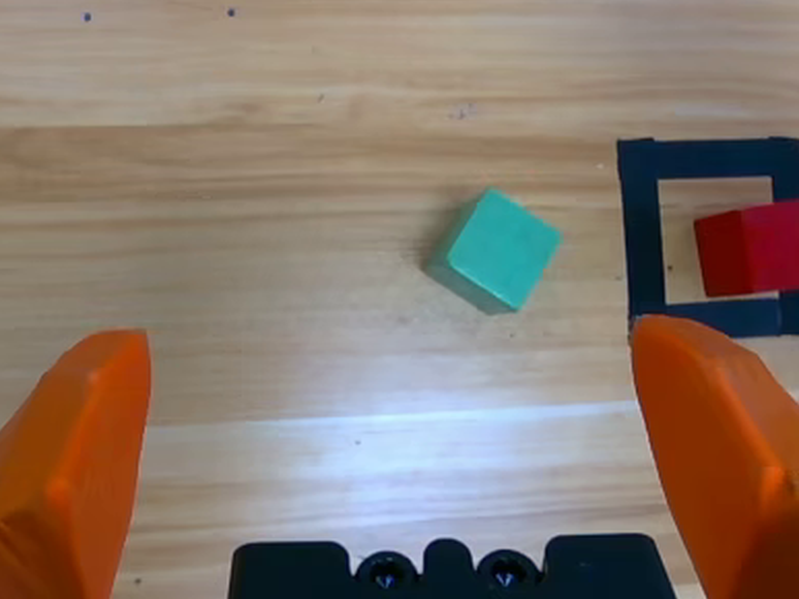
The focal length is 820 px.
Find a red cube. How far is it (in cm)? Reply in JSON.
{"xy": [750, 248], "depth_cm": 36.7}
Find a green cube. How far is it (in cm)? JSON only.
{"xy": [494, 255], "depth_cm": 35.3}
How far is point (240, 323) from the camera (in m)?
0.379
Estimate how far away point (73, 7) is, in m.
0.378
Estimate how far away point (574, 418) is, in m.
0.396
